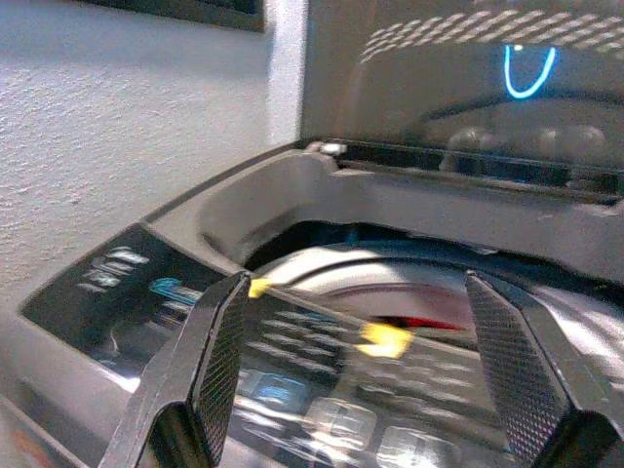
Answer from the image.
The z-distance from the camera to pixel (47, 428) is 0.225 metres.
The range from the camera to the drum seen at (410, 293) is 0.566 metres.
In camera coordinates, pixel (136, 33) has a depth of 0.459 metres.
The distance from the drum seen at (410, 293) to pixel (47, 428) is 0.450 metres.
